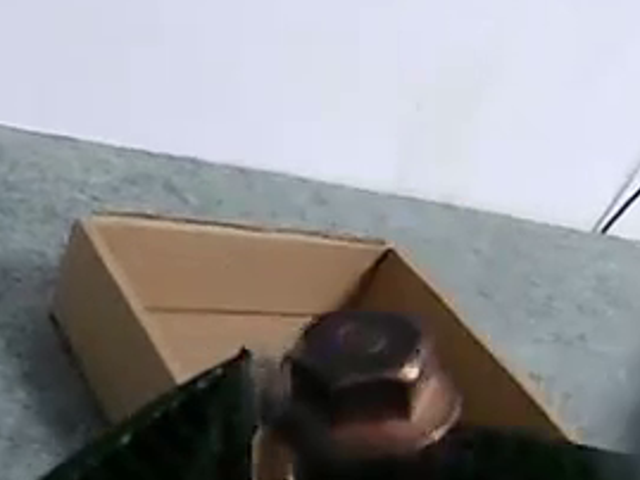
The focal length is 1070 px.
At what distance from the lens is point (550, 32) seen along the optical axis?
0.619 m

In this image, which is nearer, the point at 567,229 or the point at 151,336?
the point at 151,336

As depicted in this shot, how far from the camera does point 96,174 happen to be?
0.504m

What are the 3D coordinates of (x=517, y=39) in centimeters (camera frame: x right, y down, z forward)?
(11.2, -11.4, 61.3)

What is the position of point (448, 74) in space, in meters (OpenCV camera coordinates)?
(0.072, -0.093, 0.608)

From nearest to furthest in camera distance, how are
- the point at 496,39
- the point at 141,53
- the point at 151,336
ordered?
the point at 151,336, the point at 141,53, the point at 496,39

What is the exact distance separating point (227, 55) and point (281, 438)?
43.3cm

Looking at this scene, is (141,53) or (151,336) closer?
(151,336)

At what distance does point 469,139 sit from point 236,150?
0.151 metres

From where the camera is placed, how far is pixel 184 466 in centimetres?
11.4

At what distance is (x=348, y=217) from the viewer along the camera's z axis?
1.963ft

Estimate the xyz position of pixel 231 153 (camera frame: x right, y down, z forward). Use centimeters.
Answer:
(-4.7, -4.7, 57.4)

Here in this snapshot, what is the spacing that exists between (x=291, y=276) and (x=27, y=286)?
0.110 metres

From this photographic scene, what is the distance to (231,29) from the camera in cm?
52.9

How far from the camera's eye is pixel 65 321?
0.377m

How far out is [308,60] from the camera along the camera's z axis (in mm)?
562

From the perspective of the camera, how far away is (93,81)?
511 millimetres

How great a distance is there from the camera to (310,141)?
0.594m

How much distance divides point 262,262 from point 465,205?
264mm

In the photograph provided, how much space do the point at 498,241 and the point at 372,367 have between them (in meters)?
0.568

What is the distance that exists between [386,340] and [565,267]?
583mm

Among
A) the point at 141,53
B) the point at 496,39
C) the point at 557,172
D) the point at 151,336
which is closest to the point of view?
the point at 151,336

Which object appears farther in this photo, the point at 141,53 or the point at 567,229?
the point at 567,229
